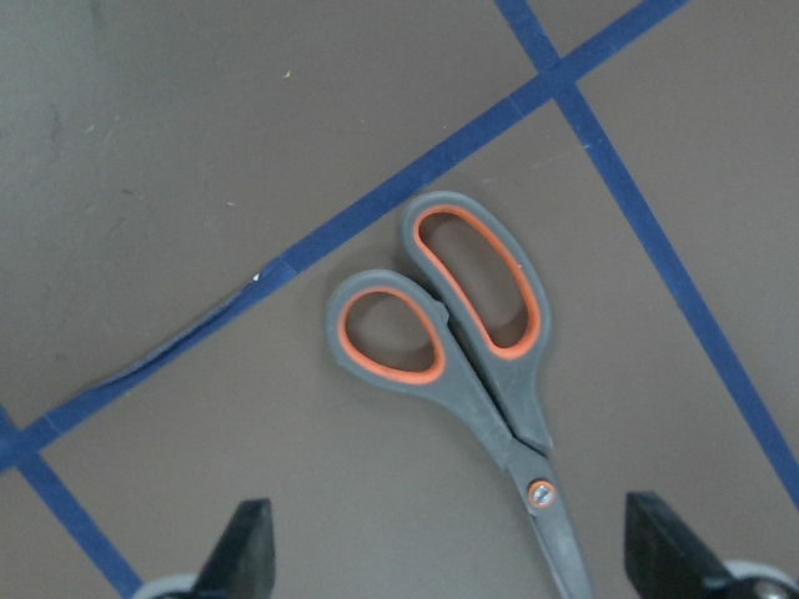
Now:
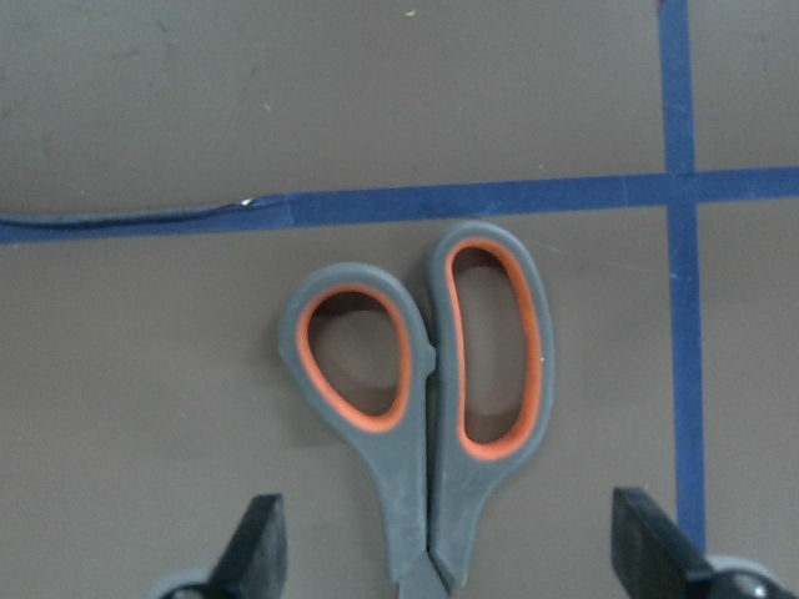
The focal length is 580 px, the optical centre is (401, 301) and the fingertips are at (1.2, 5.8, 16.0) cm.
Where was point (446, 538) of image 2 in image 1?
[522, 422]
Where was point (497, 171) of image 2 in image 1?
[414, 151]
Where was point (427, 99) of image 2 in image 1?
[336, 127]
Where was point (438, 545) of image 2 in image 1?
[520, 430]
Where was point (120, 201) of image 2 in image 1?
[175, 324]
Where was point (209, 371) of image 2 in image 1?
[300, 401]
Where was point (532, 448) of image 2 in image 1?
[547, 330]
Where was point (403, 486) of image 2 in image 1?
[473, 404]
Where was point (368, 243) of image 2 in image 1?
[355, 256]
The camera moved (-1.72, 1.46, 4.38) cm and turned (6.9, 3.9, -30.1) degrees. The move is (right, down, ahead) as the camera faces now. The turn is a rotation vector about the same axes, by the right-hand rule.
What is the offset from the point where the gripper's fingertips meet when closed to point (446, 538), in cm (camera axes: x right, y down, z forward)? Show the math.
Match in image 1: (522, 422)
Lens distortion: small
Without the rotation = (522, 422) rotated by (-6.9, -3.9, 30.1) degrees = (390, 529)
Parallax in x = 390 − 446 = -56 px
Pixels from centre = 390 − 401 = -11 px
Depth = (focal length × move right − pixels from centre × move ahead) ÷ parallax = (580 × (-1.72) − (-11) × 4.38) ÷ (-56) = (-997.6 − (-48.18)) ÷ (-56) = -949.42 ÷ (-56) = 17.0 cm
Right of the camera = (x − centre x) × depth ÷ focal length = (446 − 401) × 17.0 ÷ 580 = 1.3 cm
Down from the camera = (y − centre y) × depth ÷ focal length = (538 − 301) × 17.0 ÷ 580 = 6.9 cm
From the fingertips = (right, down, depth) − fingertips = (1.3, 6.9, 17.0) − (1.2, 5.8, 16.0) = (0.1, 1.1, 1.0) cm
Is that point where the fingertips would close? maybe
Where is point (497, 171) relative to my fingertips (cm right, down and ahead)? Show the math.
Match in image 1: (414, 151)
Lens distortion: small
Without the rotation = (414, 151) rotated by (-6.9, -3.9, 30.1) degrees = (430, 237)
Parallax in x = 430 − 497 = -67 px
Pixels from centre = 430 − 401 = 29 px
Depth = (focal length × move right − pixels from centre × move ahead) ÷ parallax = (580 × (-1.72) − 29 × 4.38) ÷ (-67) = (-997.6 − 127.02) ÷ (-67) = -1124.62 ÷ (-67) = 16.8 cm
Right of the camera = (x − centre x) × depth ÷ focal length = (497 − 401) × 16.8 ÷ 580 = 2.8 cm
Down from the camera = (y − centre y) × depth ÷ focal length = (171 − 301) × 16.8 ÷ 580 = -3.8 cm
From the fingertips = (right, down, depth) − fingertips = (2.8, -3.8, 16.8) − (1.2, 5.8, 16.0) = (1.6, -9.6, 0.8) cm
Is that point where the fingertips would close? no
